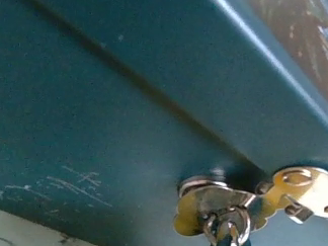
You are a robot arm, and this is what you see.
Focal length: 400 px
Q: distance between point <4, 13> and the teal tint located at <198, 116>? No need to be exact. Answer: 3 cm
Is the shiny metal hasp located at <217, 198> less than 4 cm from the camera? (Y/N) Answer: N
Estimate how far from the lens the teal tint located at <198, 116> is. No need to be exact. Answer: 6 cm
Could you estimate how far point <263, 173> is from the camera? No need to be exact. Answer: 7 cm
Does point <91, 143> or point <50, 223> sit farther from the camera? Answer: point <50, 223>
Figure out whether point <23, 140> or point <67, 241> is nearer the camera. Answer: point <23, 140>
